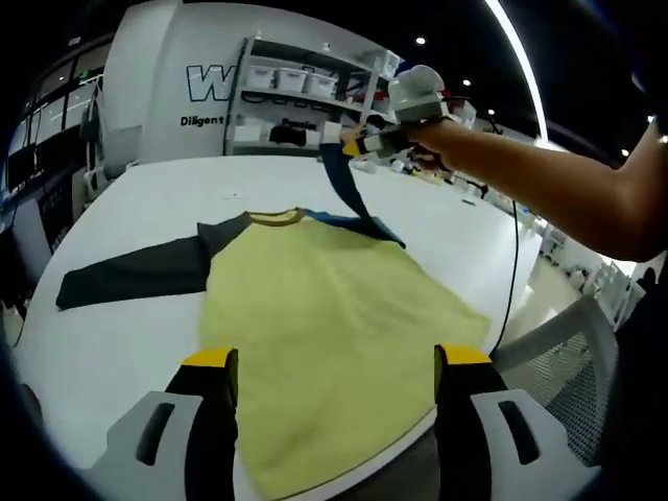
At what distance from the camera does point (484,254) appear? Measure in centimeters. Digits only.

53.0

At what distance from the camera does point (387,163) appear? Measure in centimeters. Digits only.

151.1

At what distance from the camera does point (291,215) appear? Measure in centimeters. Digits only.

44.7

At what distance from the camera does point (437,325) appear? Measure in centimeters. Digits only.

26.8

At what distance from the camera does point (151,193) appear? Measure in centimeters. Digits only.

43.1

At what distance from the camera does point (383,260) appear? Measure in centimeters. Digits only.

38.1

